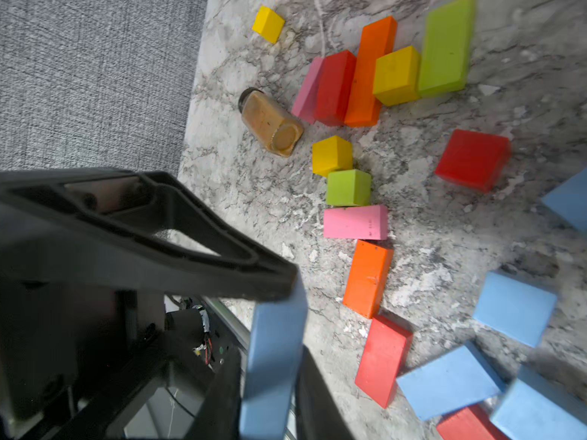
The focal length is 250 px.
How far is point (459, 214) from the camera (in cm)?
19.1
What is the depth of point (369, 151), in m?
0.251
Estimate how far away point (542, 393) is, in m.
0.136
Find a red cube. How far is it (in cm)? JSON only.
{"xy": [475, 157], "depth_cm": 16.3}
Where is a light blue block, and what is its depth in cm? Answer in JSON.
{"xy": [457, 380], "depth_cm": 17.2}
